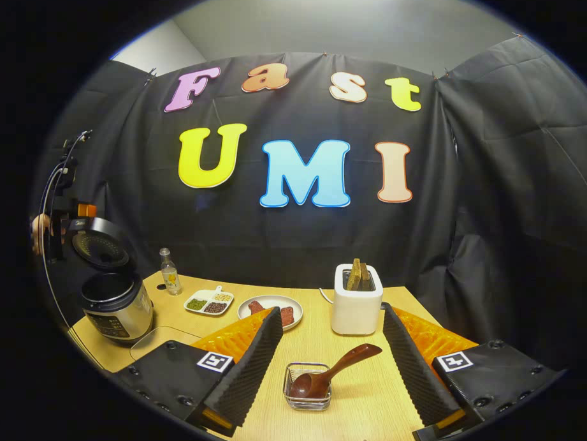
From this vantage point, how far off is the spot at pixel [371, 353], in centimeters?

19.1 cm

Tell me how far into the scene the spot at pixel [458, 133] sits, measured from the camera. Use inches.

26.1 in

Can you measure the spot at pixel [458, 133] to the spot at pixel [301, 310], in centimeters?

111.2 cm

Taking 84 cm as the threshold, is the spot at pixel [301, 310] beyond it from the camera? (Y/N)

N

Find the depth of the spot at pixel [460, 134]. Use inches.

25.6 in

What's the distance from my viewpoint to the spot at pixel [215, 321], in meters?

0.517 m

